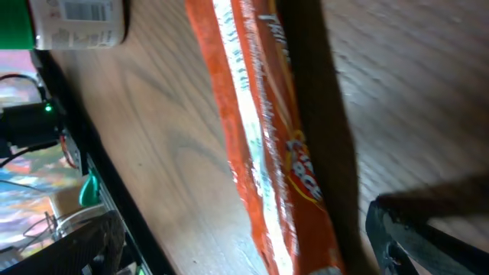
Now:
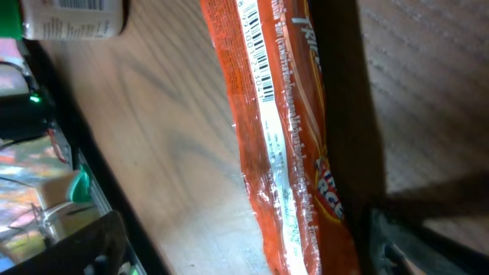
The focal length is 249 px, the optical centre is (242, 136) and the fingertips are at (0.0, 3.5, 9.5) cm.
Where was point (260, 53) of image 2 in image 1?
[236, 48]
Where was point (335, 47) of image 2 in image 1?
[305, 41]
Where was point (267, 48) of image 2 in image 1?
[241, 43]
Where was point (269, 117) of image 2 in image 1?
[246, 106]
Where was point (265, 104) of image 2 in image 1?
[242, 94]
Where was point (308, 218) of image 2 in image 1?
[283, 196]
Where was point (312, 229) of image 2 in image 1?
[287, 207]
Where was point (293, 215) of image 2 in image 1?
[270, 195]
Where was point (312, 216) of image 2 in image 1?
[287, 195]
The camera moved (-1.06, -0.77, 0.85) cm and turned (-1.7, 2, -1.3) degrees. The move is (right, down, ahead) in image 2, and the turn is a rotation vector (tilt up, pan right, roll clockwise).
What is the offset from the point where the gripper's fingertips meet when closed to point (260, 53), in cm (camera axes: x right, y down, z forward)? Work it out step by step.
Match in image 1: (236, 48)
Lens distortion: small
Without the rotation = (236, 48) rotated by (1.7, -2, 1.3) degrees = (229, 39)
Shift in x = 229 - 260 = -31 px
Pixels from centre = 229 - 242 = -13 px
Depth = (focal length * move right - pixels from centre * move ahead) / shift = (249 * (-1.06) - (-13) * 0.85) / (-31) = (-263.94 - (-11.05)) / (-31) = -252.89 / (-31) = 8.2 cm
Right of the camera = (x - centre x) * depth / focal length = (260 - 242) * 8.2 / 249 = 0.6 cm
Down from the camera = (y - centre y) * depth / focal length = (53 - 136) * 8.2 / 249 = -2.7 cm
Offset = (right, down, depth) - fingertips = (0.6, -2.7, 8.2) - (0.0, 3.5, 9.5) = (0.6, -6.2, -1.3) cm
Between the fingers? no
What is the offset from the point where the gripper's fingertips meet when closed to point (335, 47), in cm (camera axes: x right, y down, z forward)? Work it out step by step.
Match in image 1: (305, 41)
Lens distortion: small
Without the rotation = (305, 41) rotated by (1.7, -2, 1.3) degrees = (299, 35)
Shift in x = 299 - 335 = -36 px
Pixels from centre = 299 - 242 = 57 px
Depth = (focal length * move right - pixels from centre * move ahead) / shift = (249 * (-1.06) - 57 * 0.85) / (-36) = (-263.94 - 48.45) / (-36) = -312.39 / (-36) = 8.7 cm
Right of the camera = (x - centre x) * depth / focal length = (335 - 242) * 8.7 / 249 = 3.2 cm
Down from the camera = (y - centre y) * depth / focal length = (47 - 136) * 8.7 / 249 = -3.1 cm
Offset = (right, down, depth) - fingertips = (3.2, -3.1, 8.7) - (0.0, 3.5, 9.5) = (3.2, -6.6, -0.8) cm
Between the fingers? no
